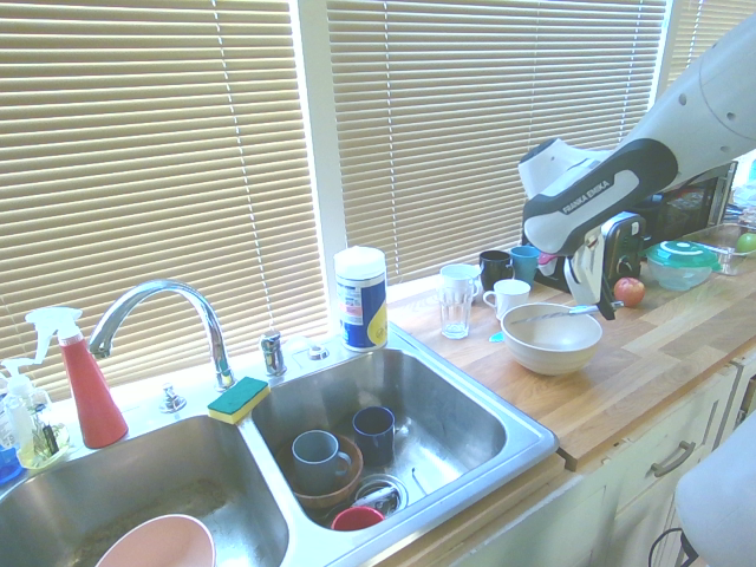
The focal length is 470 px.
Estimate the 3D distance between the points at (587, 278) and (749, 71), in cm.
38.6
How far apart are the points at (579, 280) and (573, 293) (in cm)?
2.6
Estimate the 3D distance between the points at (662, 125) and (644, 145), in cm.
2.3
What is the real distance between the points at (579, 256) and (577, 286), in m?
0.05
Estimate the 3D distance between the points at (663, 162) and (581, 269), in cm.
28.4
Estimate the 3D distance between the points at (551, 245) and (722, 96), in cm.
26.9
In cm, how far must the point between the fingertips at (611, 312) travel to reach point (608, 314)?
1.3
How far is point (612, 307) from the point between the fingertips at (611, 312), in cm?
2.7
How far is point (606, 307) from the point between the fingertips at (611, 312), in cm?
2.8
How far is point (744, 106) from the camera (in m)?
0.41
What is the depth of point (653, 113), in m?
0.48
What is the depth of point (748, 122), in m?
0.42
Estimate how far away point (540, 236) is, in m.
0.65
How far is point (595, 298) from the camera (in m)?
0.75
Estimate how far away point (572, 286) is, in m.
0.75
